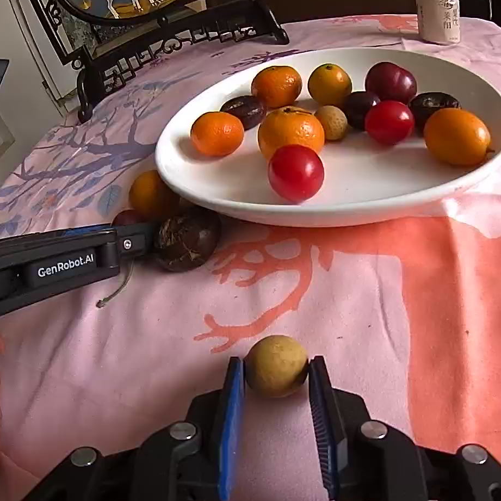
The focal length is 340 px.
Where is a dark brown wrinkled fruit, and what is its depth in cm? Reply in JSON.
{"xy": [188, 238], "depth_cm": 17.0}
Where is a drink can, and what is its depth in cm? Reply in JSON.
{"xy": [445, 19], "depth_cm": 31.3}
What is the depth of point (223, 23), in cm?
46.4
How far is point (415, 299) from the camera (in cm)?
14.0
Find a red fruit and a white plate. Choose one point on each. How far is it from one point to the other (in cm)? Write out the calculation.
Red fruit: at (297, 174), depth ≈ 16.5 cm
White plate: at (372, 181), depth ≈ 18.3 cm
Offset in the image plane ≈ 4.5 cm
Depth offset = 18.3 − 16.5 = 1.8 cm
Distance = √(offset in the image plane² + depth offset²) = √(4.5² + 1.8²) = 4.8 cm
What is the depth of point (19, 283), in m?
0.09
